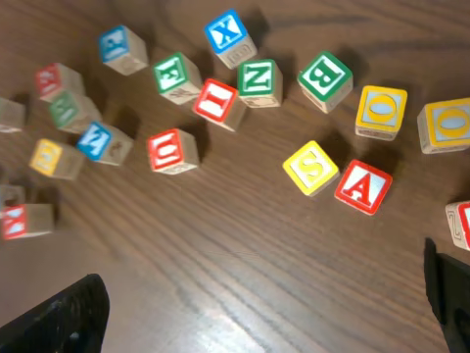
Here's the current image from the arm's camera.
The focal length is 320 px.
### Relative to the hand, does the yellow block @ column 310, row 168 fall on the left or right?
Right

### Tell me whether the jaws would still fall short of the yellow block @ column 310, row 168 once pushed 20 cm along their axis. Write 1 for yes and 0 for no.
0

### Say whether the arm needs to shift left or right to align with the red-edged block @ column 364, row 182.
Right

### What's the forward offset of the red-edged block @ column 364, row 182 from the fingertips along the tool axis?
12.3 cm

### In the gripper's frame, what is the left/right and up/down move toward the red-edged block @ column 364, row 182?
7.3 cm to the right, 2.3 cm down

